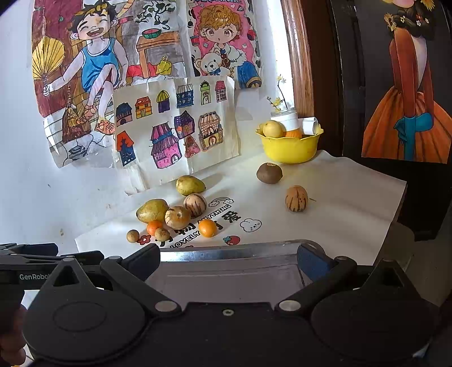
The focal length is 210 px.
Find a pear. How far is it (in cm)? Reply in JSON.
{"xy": [154, 209], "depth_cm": 41.8}
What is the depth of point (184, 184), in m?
0.509
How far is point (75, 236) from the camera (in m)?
0.423
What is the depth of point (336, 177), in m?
0.513
